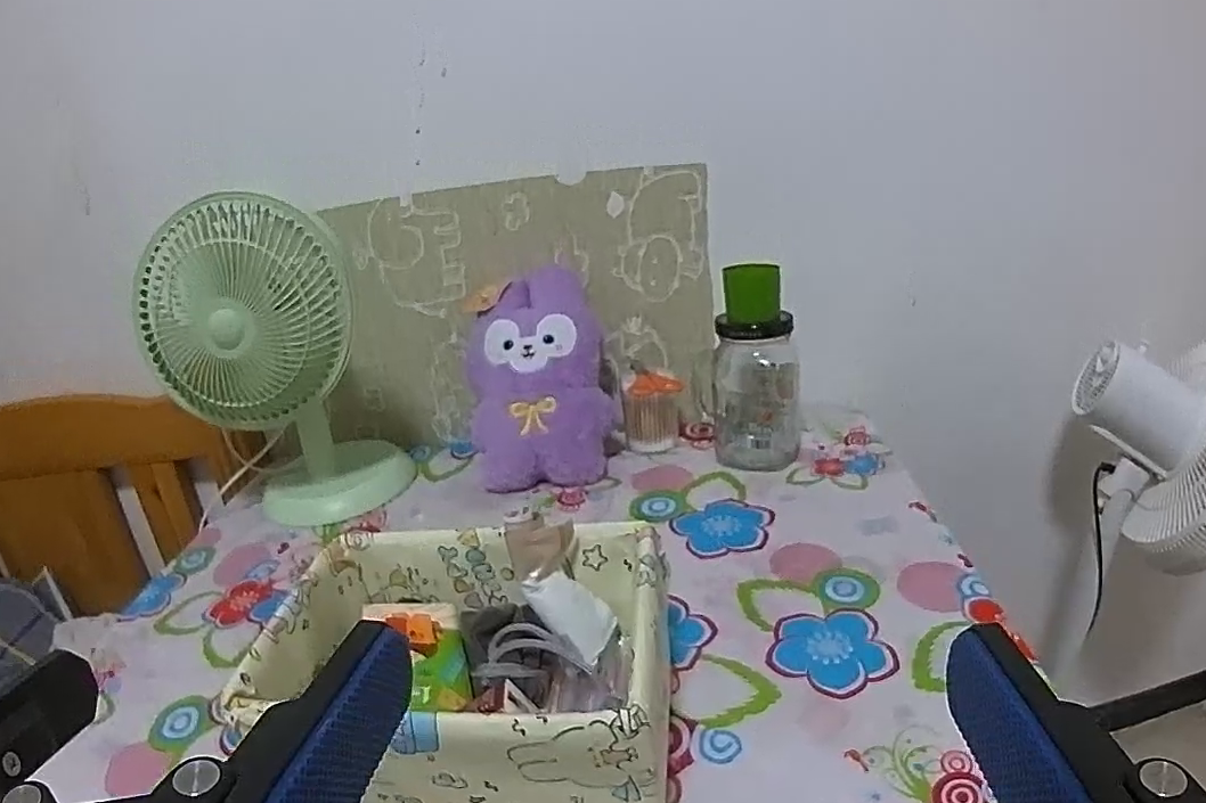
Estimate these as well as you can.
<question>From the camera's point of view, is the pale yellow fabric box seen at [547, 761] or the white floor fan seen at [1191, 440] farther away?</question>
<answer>From the camera's viewpoint, the farther of the white floor fan seen at [1191, 440] and the pale yellow fabric box seen at [547, 761] is the white floor fan.</answer>
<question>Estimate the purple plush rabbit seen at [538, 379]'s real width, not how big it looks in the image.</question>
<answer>The span of the purple plush rabbit seen at [538, 379] from edge to edge is 132 mm.</answer>
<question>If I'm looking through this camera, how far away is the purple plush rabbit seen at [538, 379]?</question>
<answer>The distance from the camera to the purple plush rabbit seen at [538, 379] comes out to 651 mm.</answer>
